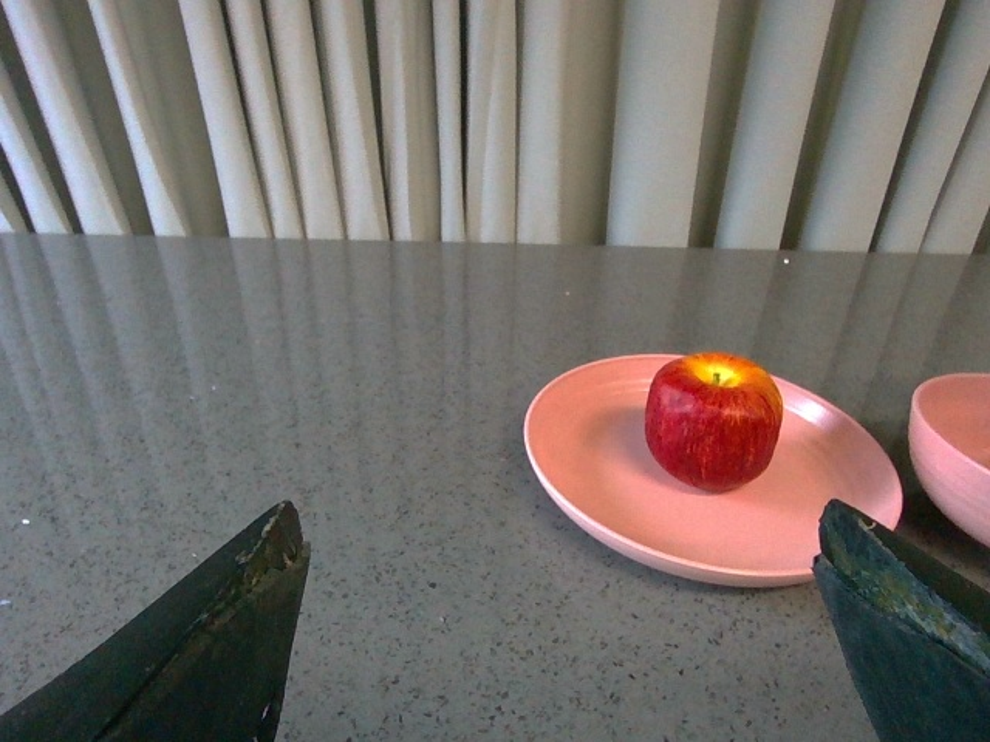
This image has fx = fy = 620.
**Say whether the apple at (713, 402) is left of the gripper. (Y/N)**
N

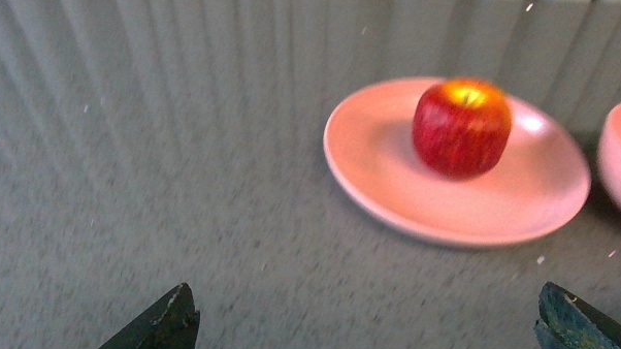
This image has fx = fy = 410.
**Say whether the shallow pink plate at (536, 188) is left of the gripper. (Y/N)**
N

